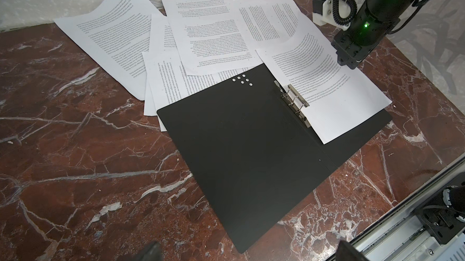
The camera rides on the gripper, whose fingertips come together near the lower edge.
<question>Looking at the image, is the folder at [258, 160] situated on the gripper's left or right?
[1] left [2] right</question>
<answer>[2] right</answer>
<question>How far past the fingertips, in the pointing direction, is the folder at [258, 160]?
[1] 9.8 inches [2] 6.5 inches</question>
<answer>[1] 9.8 inches</answer>
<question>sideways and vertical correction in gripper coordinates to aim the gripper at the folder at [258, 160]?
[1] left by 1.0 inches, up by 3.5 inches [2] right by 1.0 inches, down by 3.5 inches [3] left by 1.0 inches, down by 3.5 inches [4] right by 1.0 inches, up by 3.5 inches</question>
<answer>[2] right by 1.0 inches, down by 3.5 inches</answer>
